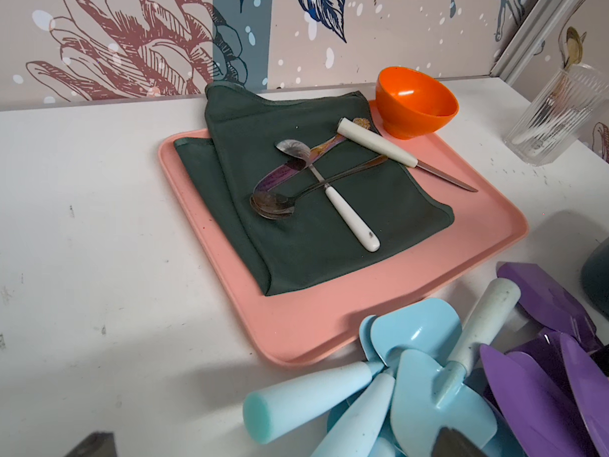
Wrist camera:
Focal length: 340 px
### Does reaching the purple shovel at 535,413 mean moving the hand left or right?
Right.

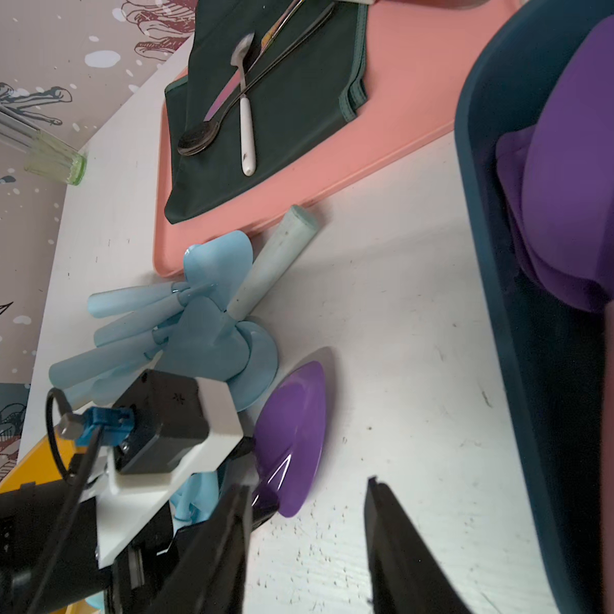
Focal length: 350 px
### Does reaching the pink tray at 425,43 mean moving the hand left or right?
Right.

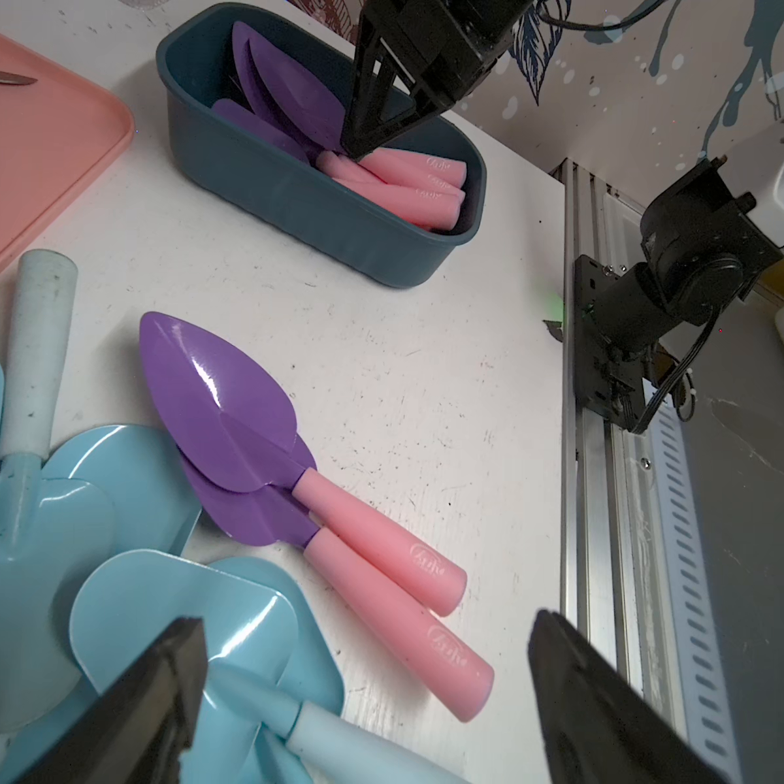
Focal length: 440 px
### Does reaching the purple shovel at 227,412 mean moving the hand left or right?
Left.

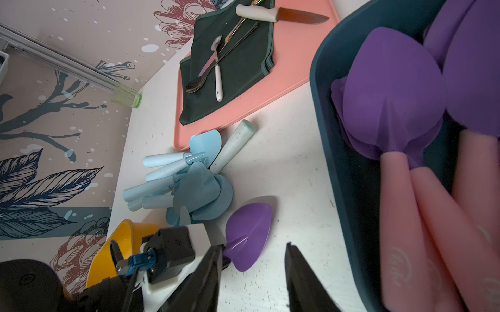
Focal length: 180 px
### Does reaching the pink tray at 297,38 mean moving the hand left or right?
Right.

